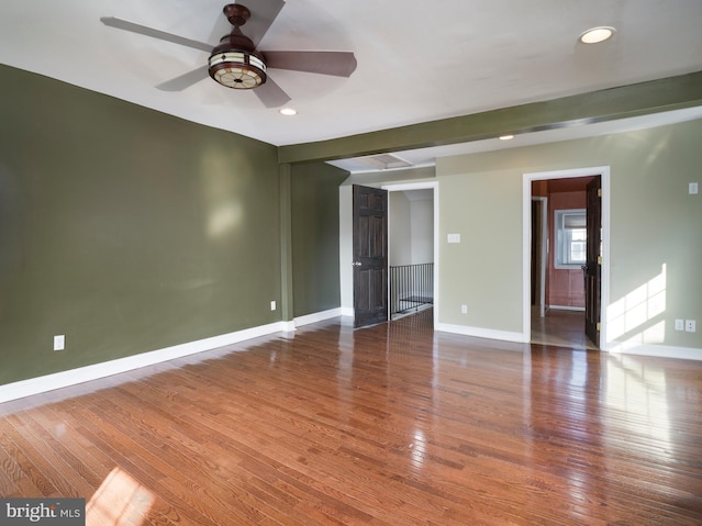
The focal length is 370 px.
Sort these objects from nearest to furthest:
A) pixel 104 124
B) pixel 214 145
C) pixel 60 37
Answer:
pixel 60 37 → pixel 104 124 → pixel 214 145

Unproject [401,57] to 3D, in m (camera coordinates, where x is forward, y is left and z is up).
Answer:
(2.66, -0.36, 1.46)

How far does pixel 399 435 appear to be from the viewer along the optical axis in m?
2.48

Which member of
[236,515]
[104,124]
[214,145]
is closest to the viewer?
[236,515]

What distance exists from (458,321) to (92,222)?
14.8ft

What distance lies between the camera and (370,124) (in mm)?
4117

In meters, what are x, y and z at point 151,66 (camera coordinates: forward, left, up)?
(2.81, 1.50, 1.48)

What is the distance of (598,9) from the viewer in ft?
6.91

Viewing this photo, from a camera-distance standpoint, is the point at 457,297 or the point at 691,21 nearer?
the point at 691,21

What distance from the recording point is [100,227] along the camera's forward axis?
3.49m

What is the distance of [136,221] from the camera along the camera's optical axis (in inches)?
148

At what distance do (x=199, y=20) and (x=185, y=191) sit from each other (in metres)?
2.32

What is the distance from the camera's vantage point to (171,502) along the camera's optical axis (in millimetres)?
1843

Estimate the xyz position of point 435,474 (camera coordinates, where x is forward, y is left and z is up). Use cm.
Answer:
(205, -47, -117)

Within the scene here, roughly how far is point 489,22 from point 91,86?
326 centimetres

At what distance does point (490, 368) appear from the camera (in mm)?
3822

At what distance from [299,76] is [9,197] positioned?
248cm

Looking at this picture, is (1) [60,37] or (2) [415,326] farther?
(2) [415,326]

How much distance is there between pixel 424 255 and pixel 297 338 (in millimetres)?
4739

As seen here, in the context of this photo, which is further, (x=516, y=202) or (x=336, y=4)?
(x=516, y=202)

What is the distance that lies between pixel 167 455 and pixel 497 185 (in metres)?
4.67

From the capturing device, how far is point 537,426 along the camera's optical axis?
259 centimetres

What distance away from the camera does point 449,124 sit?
3876 millimetres
